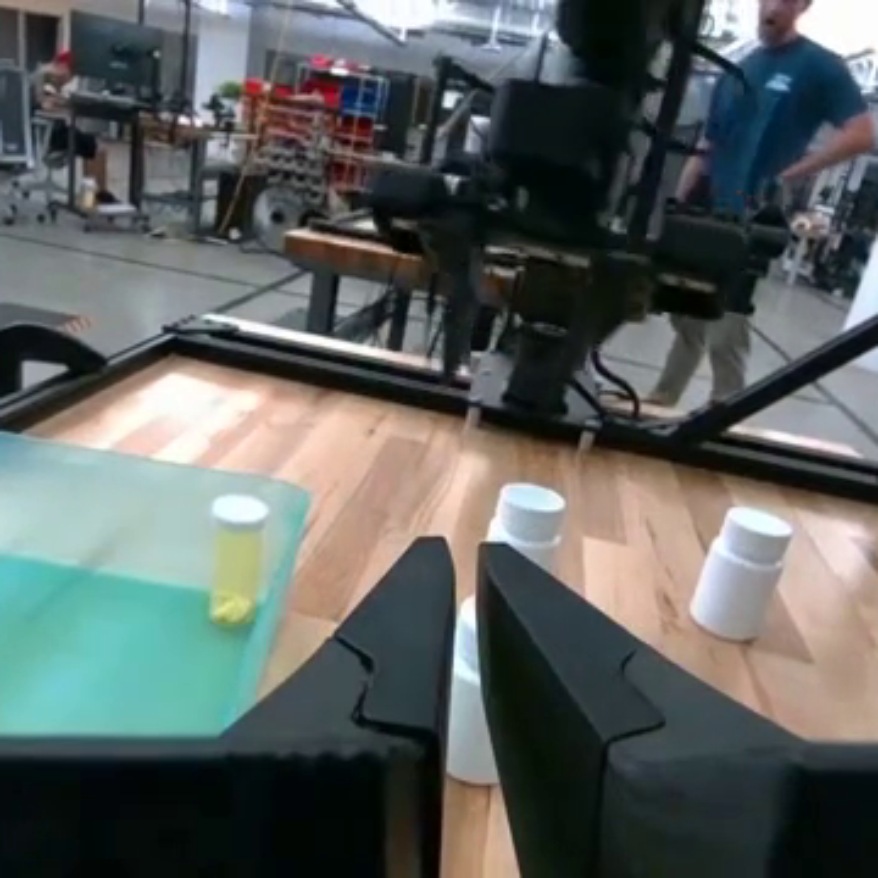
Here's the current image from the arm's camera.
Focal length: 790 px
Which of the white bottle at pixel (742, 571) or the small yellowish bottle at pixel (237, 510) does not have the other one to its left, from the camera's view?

the small yellowish bottle

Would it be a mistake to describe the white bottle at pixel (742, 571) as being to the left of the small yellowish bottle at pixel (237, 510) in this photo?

yes

